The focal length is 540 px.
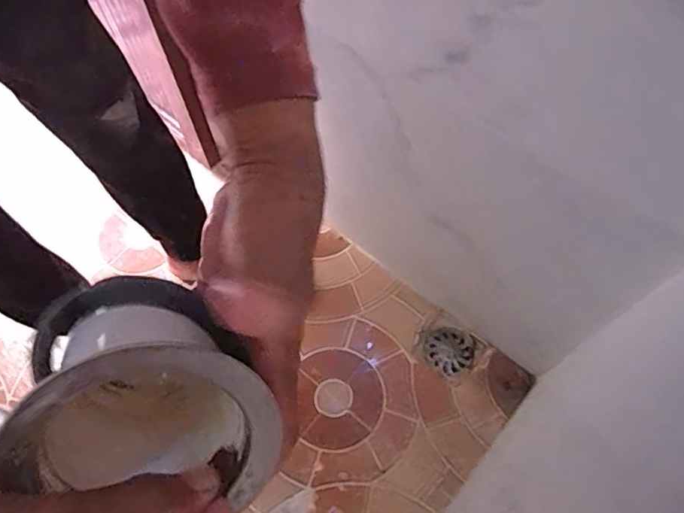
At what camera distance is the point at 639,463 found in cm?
68.5

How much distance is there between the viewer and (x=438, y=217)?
0.754 meters

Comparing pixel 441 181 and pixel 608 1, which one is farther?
pixel 441 181

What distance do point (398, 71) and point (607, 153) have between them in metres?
0.224

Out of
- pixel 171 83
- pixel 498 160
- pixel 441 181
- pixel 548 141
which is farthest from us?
pixel 171 83

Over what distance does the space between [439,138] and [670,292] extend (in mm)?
292

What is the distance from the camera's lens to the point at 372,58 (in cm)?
58.1

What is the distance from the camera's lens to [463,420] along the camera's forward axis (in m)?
0.893

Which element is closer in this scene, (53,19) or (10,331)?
(53,19)

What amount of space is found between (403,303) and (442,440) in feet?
0.785

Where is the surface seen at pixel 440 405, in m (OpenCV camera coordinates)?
(0.164, 0.248, 0.907)

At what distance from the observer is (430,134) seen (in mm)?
635

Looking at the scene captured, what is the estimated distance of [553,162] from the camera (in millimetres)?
560

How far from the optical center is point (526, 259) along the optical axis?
70.3cm

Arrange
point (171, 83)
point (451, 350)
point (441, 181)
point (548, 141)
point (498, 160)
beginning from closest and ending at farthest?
point (548, 141)
point (498, 160)
point (441, 181)
point (171, 83)
point (451, 350)

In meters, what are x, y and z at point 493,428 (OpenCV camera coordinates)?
(0.244, 0.278, 0.881)

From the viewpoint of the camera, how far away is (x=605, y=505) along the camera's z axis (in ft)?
2.388

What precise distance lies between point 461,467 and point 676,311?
1.395ft

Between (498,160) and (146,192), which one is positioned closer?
(498,160)

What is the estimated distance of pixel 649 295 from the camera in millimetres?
594

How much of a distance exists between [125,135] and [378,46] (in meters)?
0.341

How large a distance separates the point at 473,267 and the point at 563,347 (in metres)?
0.159

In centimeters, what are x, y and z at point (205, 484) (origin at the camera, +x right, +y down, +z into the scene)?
(-5.7, 9.6, 22.6)
